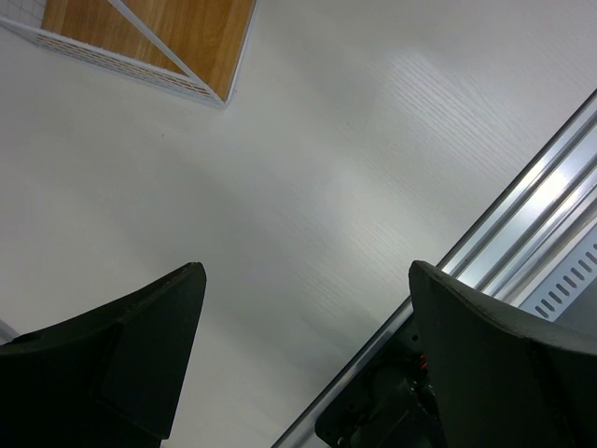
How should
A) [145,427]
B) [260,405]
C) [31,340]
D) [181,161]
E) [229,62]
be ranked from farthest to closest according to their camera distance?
[260,405], [181,161], [229,62], [145,427], [31,340]

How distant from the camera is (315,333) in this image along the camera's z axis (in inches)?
15.22

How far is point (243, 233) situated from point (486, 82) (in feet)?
0.94

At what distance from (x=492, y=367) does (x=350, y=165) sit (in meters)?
0.30

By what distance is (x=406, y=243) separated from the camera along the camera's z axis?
1.233ft

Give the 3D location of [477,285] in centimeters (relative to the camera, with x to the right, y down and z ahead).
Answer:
(18.2, 6.3, 37.9)

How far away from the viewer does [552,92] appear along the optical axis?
1.180 feet

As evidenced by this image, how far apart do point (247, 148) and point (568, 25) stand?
33.8 centimetres

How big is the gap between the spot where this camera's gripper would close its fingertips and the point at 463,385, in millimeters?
71

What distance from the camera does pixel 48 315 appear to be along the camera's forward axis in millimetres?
388

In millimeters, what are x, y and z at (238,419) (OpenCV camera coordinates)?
(-71, 214, 397)

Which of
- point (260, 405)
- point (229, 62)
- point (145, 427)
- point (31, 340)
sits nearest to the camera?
point (31, 340)

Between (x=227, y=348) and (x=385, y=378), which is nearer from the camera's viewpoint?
(x=385, y=378)

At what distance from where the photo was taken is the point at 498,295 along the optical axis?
0.38 meters

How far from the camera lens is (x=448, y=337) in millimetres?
107

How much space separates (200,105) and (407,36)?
0.22 meters

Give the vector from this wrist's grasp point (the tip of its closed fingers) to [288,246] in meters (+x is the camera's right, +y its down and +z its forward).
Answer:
(-0.016, 0.004, 0.229)

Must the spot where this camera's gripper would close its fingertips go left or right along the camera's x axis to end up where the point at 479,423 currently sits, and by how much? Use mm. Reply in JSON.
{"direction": "right", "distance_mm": 42}

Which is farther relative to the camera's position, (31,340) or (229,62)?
(229,62)

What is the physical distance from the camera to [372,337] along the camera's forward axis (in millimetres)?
387

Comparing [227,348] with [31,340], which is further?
[227,348]

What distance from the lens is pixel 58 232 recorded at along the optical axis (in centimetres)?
37.9

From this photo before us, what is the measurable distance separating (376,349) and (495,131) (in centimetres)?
25.6

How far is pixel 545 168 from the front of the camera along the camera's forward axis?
1.203ft

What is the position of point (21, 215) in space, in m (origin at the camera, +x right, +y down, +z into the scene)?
(-0.296, -0.010, 0.378)

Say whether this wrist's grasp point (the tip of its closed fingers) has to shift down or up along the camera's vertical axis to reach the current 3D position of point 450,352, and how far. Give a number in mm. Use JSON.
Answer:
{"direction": "down", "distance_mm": 18}

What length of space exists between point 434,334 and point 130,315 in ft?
0.30
